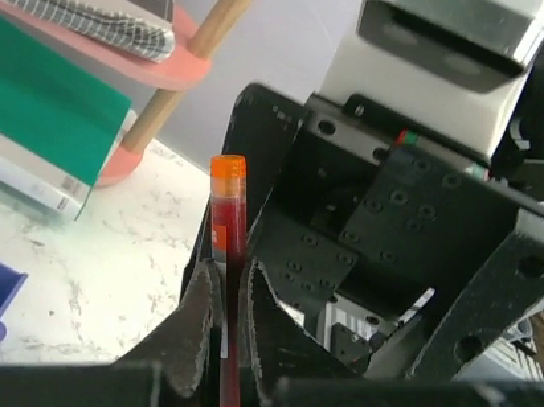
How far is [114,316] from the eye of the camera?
543 mm

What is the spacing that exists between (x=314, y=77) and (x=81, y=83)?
1.075 ft

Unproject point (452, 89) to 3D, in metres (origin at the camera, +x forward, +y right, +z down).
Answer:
(0.158, 0.053, -0.034)

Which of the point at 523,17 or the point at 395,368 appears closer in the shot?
the point at 523,17

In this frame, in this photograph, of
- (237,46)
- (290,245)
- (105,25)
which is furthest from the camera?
(237,46)

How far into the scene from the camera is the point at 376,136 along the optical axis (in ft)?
0.561

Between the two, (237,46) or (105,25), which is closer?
(105,25)

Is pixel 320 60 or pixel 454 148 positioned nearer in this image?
pixel 454 148

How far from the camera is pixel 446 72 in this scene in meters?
0.154

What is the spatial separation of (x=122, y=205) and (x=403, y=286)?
0.500 metres

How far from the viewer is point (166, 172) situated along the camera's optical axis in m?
0.738

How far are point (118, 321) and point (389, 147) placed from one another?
0.446m

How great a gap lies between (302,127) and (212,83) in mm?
637

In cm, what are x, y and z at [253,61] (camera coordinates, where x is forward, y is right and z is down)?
(75.5, -2.8, -20.7)

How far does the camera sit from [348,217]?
18.7cm

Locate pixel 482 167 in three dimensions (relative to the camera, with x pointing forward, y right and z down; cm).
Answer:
(16.8, 6.6, -1.1)

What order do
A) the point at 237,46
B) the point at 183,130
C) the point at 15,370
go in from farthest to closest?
the point at 183,130
the point at 237,46
the point at 15,370

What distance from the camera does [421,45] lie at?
0.149 m

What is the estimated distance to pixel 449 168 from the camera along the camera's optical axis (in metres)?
0.161

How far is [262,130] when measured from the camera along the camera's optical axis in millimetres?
160

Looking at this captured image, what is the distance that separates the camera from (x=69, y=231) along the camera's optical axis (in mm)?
569

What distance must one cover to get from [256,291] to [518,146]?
18.5cm

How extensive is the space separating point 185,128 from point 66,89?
22.0 cm
